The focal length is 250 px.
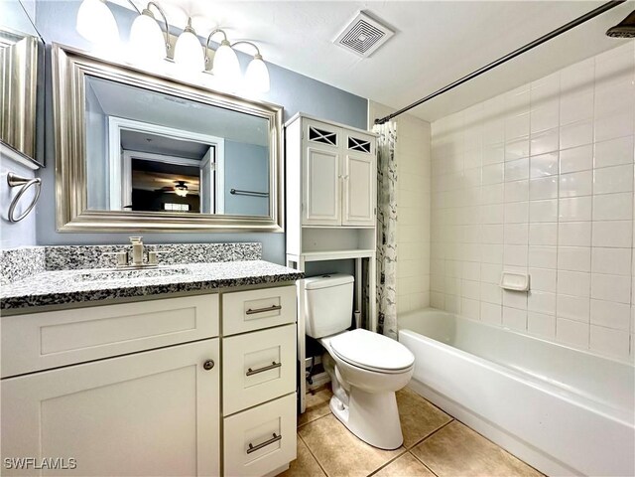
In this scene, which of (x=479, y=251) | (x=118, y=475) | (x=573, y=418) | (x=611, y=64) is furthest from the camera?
(x=479, y=251)

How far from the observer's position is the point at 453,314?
2092 mm

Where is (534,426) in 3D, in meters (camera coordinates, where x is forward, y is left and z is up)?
(1.11, -0.98, -0.85)

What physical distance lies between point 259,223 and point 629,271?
2060mm

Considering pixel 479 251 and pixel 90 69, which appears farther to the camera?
pixel 479 251

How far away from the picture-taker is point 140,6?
3.78 ft

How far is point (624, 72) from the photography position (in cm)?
133

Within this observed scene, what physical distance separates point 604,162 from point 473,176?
71 centimetres

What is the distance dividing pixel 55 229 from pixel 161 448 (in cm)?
98

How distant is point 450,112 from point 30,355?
279cm

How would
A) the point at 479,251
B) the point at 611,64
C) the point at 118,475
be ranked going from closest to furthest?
the point at 118,475 → the point at 611,64 → the point at 479,251

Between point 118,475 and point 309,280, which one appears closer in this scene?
point 118,475

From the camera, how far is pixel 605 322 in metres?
1.40

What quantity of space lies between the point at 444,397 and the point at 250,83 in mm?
2155

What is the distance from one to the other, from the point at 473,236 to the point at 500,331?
2.41ft

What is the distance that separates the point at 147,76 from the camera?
1202mm

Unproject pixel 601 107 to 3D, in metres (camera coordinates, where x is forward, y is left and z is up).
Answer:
(1.41, -1.63, 0.75)

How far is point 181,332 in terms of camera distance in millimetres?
814

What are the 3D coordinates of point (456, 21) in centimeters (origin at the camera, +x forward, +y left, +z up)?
(121, -69, 107)

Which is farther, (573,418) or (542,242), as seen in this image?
(542,242)

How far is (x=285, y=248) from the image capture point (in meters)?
1.59

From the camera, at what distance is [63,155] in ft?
3.44

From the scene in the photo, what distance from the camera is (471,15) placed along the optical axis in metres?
1.18
